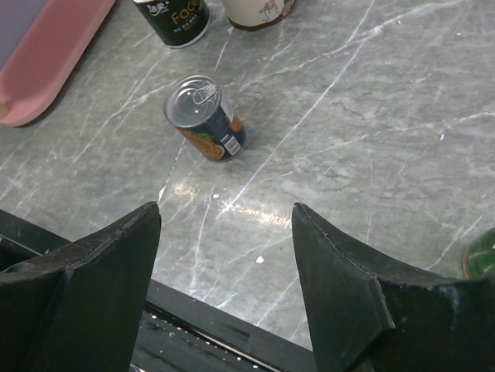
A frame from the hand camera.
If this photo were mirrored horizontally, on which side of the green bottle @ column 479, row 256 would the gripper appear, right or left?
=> Right.
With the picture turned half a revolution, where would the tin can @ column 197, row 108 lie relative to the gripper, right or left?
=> Right.
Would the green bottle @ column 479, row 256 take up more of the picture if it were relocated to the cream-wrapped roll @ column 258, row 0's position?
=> No.
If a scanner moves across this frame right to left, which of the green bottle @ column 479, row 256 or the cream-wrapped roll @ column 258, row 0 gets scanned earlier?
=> The green bottle.
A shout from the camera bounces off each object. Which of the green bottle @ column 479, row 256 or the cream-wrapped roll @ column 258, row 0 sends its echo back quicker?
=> The green bottle.
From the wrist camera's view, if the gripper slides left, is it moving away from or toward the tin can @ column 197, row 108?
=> Toward.
